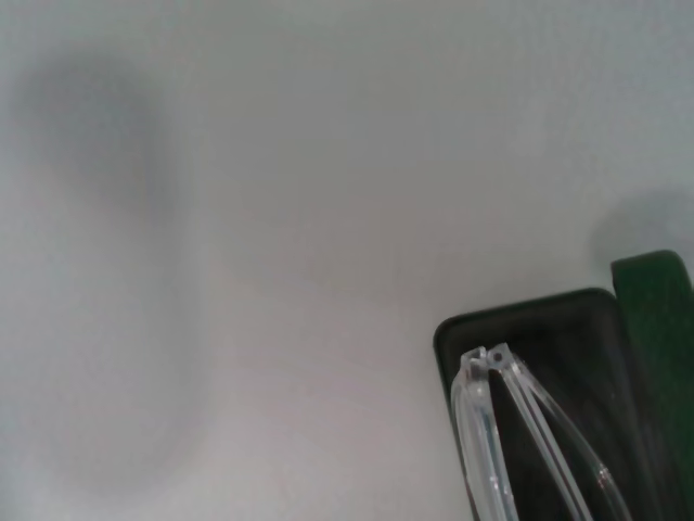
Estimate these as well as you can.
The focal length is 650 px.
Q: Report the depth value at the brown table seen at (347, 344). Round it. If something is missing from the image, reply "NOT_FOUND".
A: NOT_FOUND
Q: Can you see the case? True or false?
A: True.
Q: How far is the spot at (659, 167) from me, looking through this camera? A rough figure will do.
A: About 256 mm.
